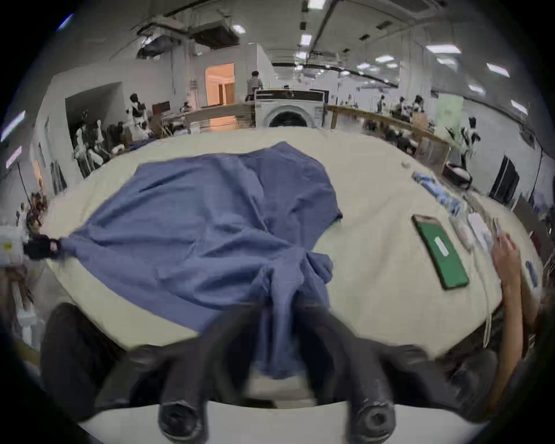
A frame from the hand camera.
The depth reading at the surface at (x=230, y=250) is 20.4 cm.
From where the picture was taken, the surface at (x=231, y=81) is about 454.3 cm away.
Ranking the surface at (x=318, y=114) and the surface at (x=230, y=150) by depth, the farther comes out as the surface at (x=318, y=114).
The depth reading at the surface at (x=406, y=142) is 278.9 cm.
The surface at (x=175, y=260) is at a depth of 19.4 cm.
